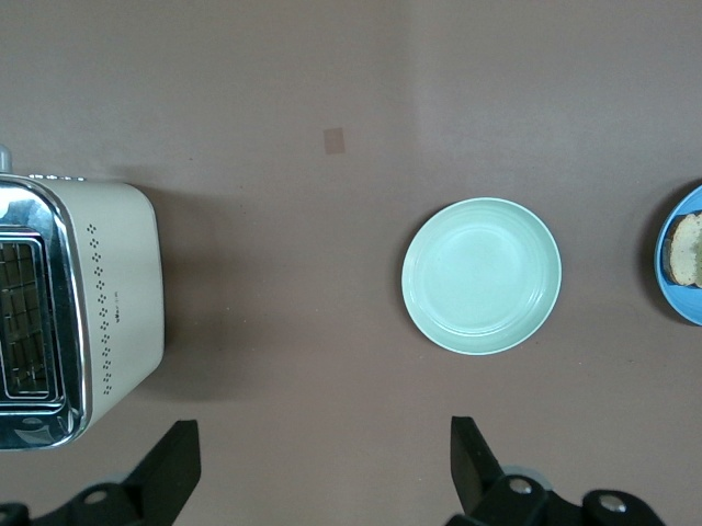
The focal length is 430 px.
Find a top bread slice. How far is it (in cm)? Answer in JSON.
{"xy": [681, 246], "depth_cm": 52.6}
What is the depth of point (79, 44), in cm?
49.4
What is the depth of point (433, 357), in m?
0.56
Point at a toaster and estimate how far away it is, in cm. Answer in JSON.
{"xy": [81, 284], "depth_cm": 37.0}
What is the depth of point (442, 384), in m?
0.57
